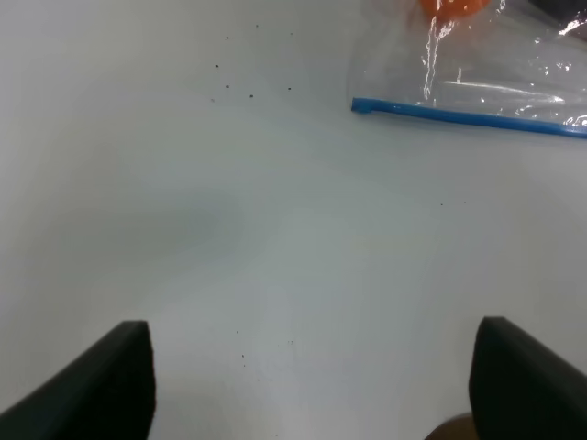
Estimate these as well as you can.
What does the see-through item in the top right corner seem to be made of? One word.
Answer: Plastic
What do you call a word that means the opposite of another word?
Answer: An antonym
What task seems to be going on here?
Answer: The gripper may be about to handle the zip bag on the table, but the exact task isn't clear.
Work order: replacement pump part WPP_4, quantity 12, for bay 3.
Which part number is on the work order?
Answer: WPP_4
Would you say the point at (507, 350) or the bag at (514, 64) is farther from the camera?
Answer: The bag at (514, 64).
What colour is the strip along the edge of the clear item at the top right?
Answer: The strip is blue.
